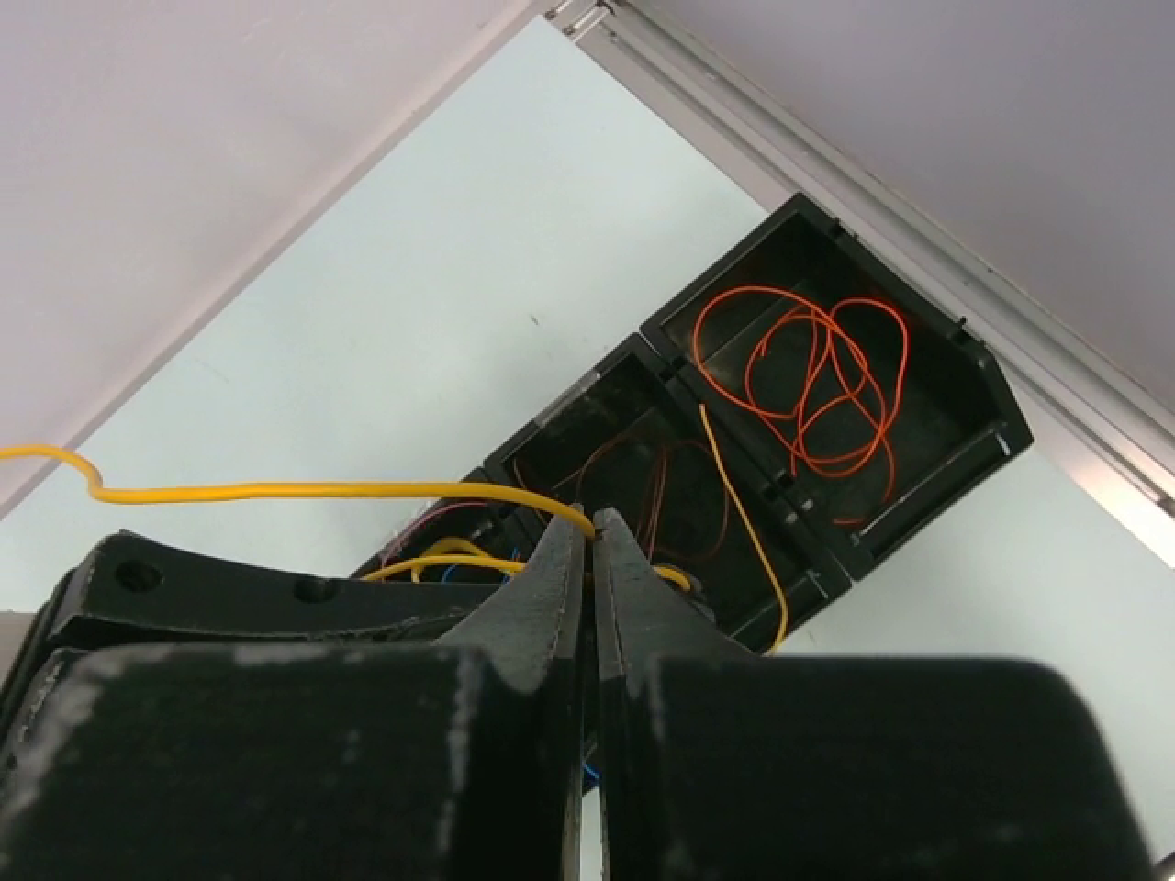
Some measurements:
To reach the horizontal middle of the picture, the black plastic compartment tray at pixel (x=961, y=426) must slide left.
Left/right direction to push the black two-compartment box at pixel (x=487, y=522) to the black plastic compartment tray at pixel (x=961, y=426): right.
